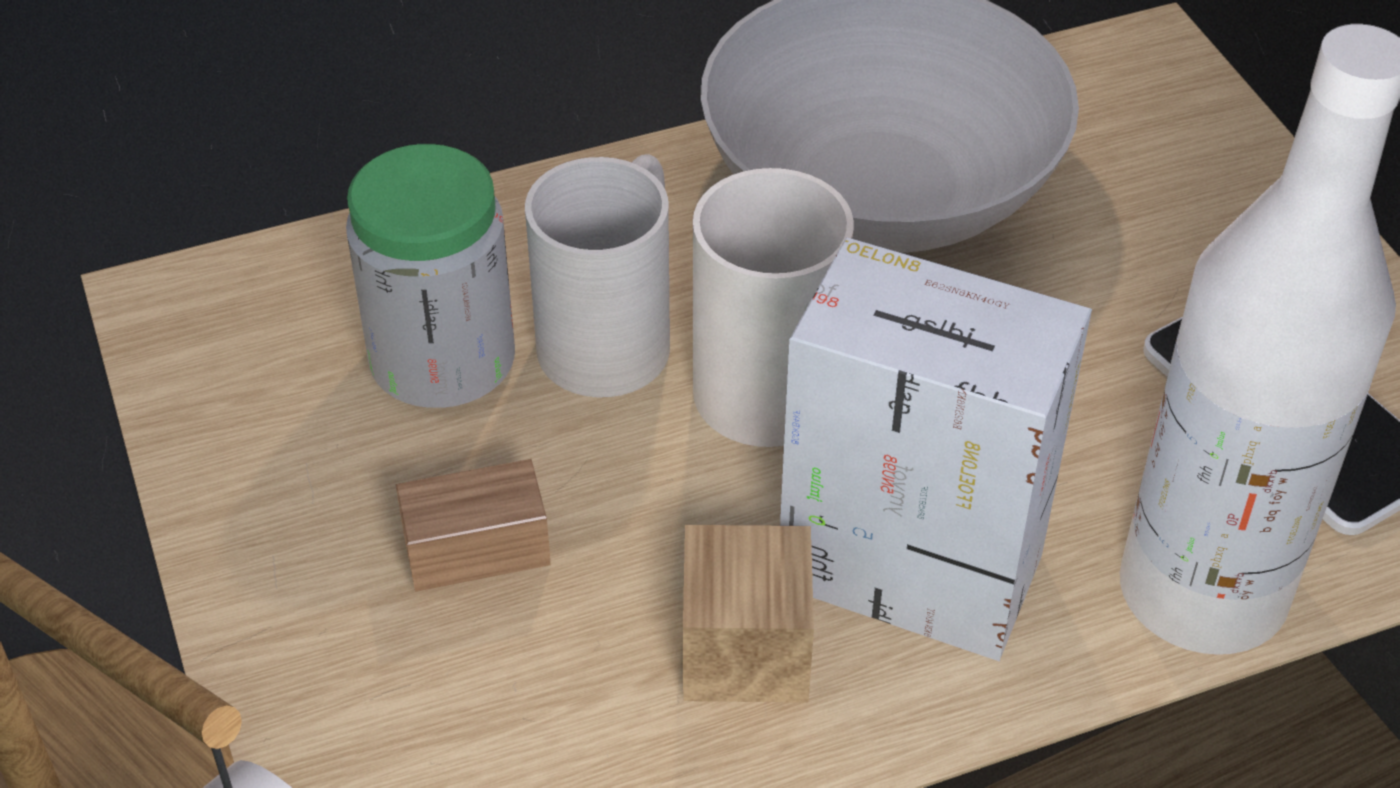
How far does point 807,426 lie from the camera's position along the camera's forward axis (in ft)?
2.76

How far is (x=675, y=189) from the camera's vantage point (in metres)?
1.11

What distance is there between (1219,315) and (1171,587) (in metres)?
0.15

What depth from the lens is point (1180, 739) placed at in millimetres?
1647

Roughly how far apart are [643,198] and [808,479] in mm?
188

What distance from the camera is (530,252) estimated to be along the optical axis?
3.161 feet

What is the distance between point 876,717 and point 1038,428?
0.541 ft

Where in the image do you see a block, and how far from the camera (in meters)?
(474, 524), 0.907 meters

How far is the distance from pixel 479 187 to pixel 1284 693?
3.261ft

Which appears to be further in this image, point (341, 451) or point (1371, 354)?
point (341, 451)

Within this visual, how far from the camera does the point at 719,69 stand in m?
1.08

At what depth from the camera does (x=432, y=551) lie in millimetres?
907

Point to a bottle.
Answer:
(1270, 373)

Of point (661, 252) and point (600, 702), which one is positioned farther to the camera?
point (661, 252)

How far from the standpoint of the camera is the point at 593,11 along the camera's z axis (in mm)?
1213

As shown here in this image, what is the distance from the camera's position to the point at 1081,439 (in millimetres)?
988

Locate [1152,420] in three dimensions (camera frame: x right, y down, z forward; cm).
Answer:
(21.7, 1.3, 99.6)

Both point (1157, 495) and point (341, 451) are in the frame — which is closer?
point (1157, 495)

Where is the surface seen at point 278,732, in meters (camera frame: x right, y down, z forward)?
(-0.178, 0.143, 0.876)
